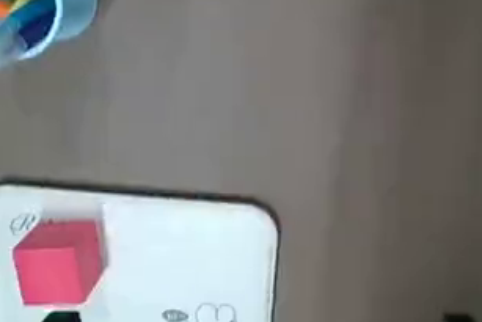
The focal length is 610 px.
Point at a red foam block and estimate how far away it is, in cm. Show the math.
Pixel: (58, 264)
Opposite edges: (13, 263), (102, 263)
Apparent span = 102 - 13 = 89 px
Physical span ≈ 8.4 cm
Depth = focal length × physical span / apparent span = 610 × 8.4 / 89 = 57.6 cm
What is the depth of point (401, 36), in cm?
57.5
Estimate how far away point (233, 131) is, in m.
0.600
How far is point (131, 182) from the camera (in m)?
0.615
